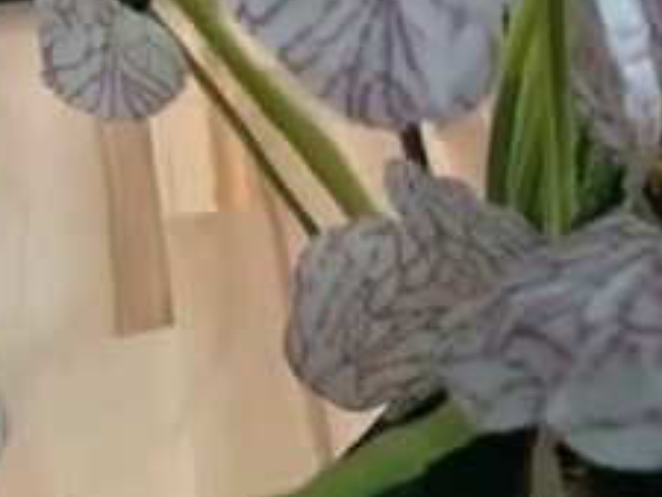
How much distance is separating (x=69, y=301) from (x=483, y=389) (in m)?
0.348

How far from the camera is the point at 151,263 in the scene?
16.28 inches

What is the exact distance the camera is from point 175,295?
1.329 feet

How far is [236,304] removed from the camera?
0.402 meters

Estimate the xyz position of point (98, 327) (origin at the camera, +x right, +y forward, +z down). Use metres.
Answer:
(-0.089, 0.397, 0.030)

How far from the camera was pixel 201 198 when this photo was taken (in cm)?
43.2

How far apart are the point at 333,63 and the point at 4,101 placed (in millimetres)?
414

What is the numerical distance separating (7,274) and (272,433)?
0.130m

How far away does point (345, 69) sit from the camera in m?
0.083

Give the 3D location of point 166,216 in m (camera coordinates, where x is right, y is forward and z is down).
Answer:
(-0.069, 0.427, -0.015)

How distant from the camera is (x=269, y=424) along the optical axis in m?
0.373

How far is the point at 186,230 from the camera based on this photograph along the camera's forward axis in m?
0.423

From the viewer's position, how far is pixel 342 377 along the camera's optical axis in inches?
4.08

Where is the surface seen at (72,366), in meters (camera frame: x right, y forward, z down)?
(-0.097, 0.389, 0.044)

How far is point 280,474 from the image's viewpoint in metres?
0.362
